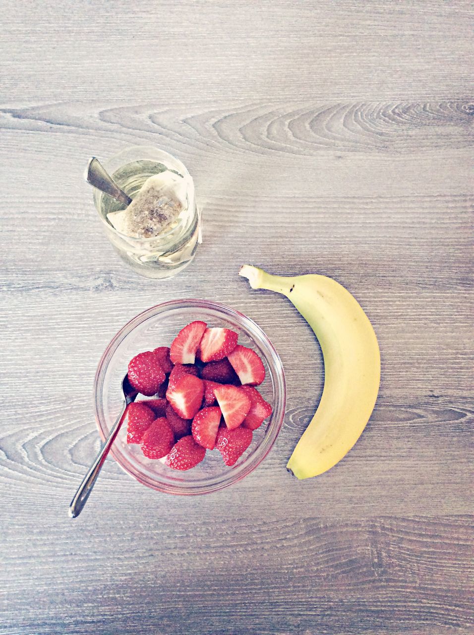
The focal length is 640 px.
Operator: Is the glass of water at (x=172, y=235)'s width under 0.052 metres? Write 1 for yes and 0 for no.
Robot: 0
Operator: 0.062 metres: is the glass bowl at (x=162, y=336) wider than that? Write 1 for yes and 0 for no.
Robot: 1
Operator: Give your best guess for how wide the strawberry at (x=186, y=396) is.
Robot: 0.033 metres
Operator: From the image, estimate how long the tea bag at (x=152, y=207) really is.
Robot: 0.063 metres
Operator: Please report the distance between the lens and the metal spoon at (x=102, y=455).
Robot: 0.458 metres
